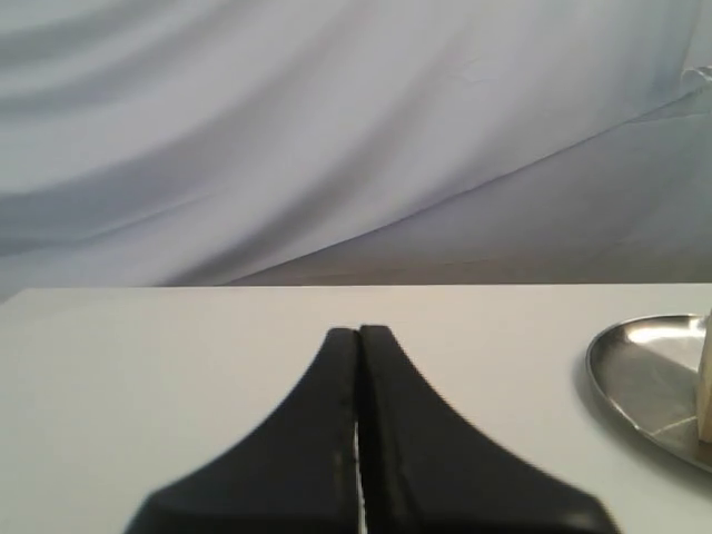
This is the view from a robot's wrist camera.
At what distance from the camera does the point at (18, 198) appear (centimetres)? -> It's roughly 106.7 centimetres from the lens.
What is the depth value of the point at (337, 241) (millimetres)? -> The depth is 1091 millimetres.
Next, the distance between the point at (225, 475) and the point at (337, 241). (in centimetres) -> Roughly 102.9 centimetres in a straight line.
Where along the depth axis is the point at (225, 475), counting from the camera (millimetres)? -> I'd say 63 millimetres.
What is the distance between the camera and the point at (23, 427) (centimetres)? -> The depth is 46.2 centimetres.
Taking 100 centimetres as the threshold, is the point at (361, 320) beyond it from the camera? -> no
